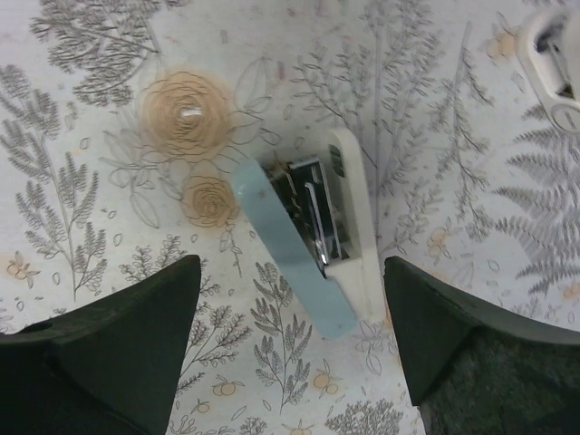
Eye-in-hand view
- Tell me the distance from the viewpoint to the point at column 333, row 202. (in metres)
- 0.188m.
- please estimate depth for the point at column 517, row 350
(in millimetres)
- 61mm.
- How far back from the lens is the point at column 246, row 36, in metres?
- 0.156m.
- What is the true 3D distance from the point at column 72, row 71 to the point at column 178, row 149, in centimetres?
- 5.3cm.
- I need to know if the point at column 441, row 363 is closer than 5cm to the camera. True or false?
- False.
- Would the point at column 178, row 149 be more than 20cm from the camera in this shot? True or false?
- False.
